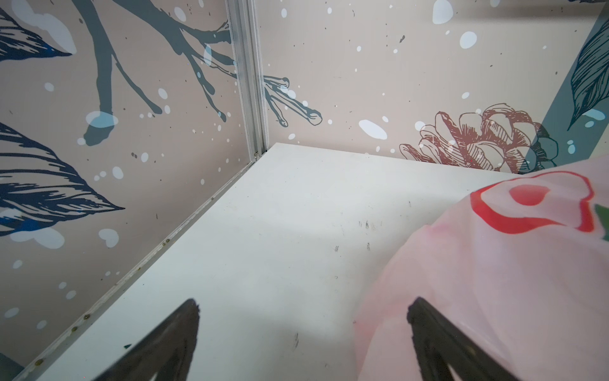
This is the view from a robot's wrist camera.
How do the spot at (489, 121) and the spot at (127, 147) compare, which is closer to the camera?
Answer:
spot at (127, 147)
How do the spot at (171, 332) and the spot at (359, 287) compare, which is closer to the camera?
Answer:
spot at (171, 332)
How do the spot at (175, 271) and the spot at (428, 150) compare, which is closer to the camera?
Answer:
spot at (175, 271)
